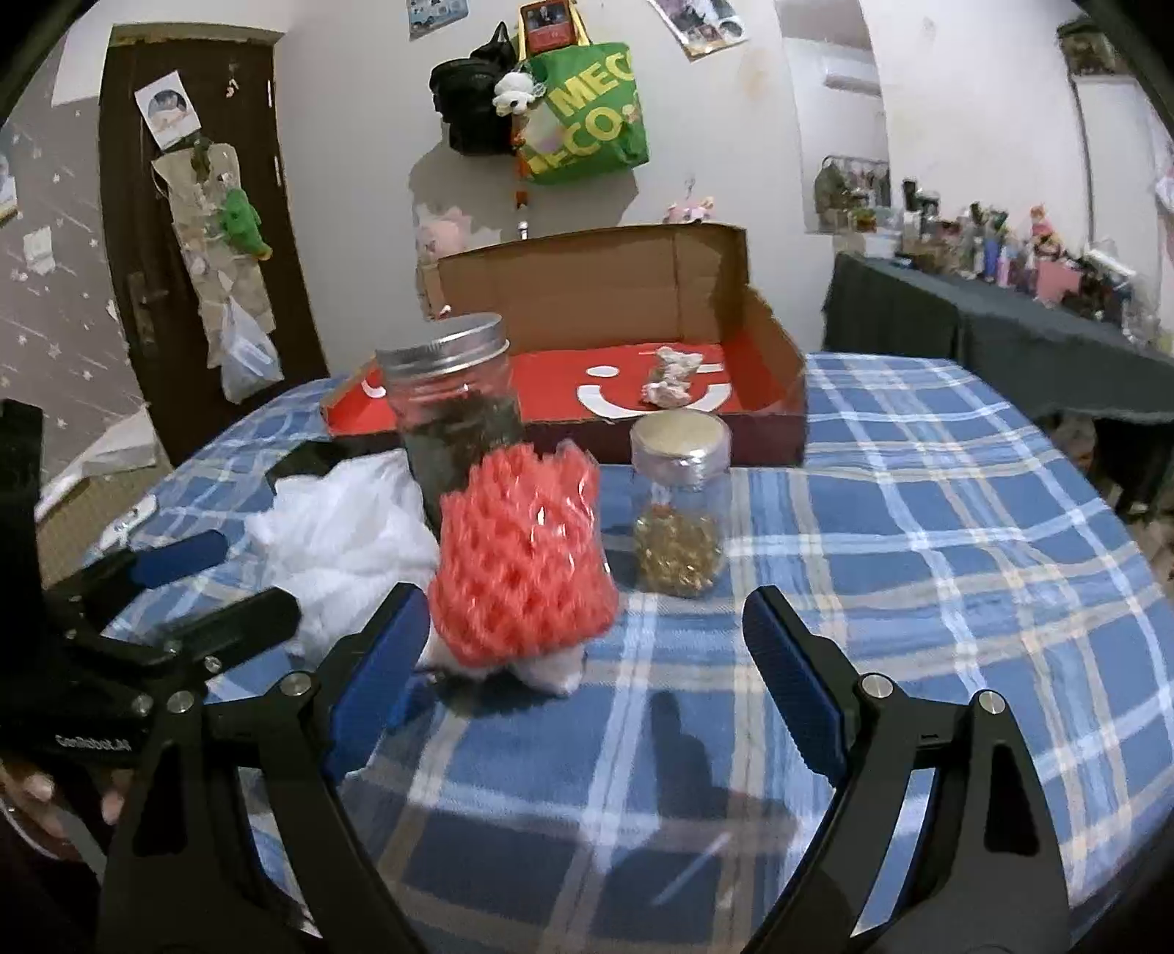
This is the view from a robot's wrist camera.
line length the metal lid at pixel x=447, y=348 to the small jar at pixel x=679, y=507 ... 4.3 inches
the small jar longest dimension ... 3.5 inches
depth at the open cardboard box ... 13.8 inches
distance camera to the metal lid ... 6.3 inches
